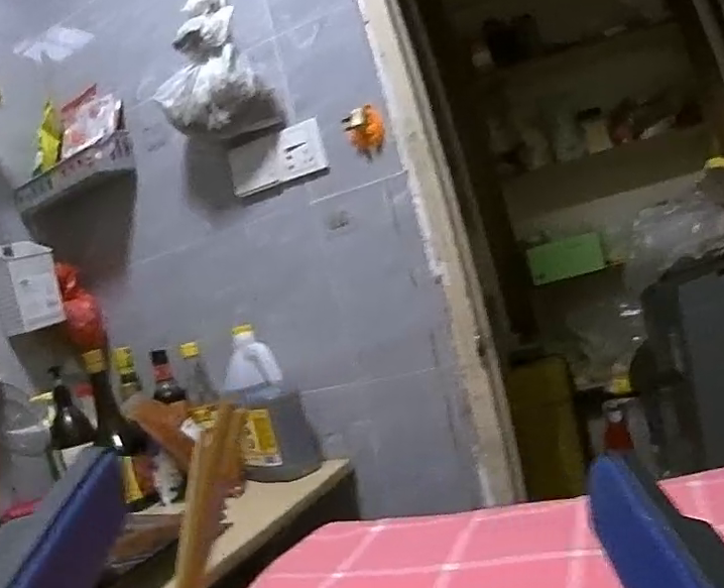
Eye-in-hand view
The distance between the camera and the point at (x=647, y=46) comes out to 1.91 m.
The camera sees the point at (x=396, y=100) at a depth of 0.93 m.
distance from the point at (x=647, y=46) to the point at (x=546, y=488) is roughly 1.55 m
